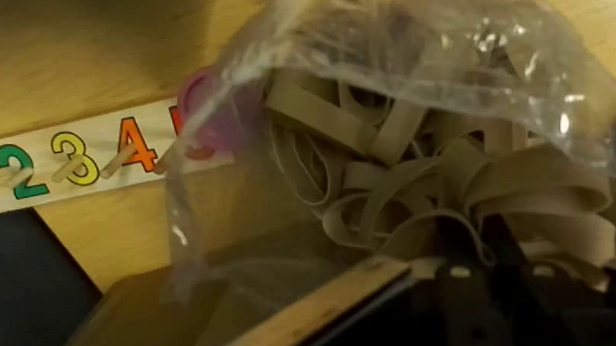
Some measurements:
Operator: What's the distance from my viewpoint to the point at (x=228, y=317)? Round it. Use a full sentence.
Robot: Looking through the camera, the point at (x=228, y=317) is about 14 inches away.
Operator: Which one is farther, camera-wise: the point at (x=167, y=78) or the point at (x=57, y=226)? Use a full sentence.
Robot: Ranking the point at (x=167, y=78) and the point at (x=57, y=226) by depth, the farther comes out as the point at (x=57, y=226).
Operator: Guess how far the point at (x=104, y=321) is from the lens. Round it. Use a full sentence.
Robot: The point at (x=104, y=321) sits 16 inches from the camera.
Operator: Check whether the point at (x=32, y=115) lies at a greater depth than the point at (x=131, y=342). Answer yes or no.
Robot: Yes
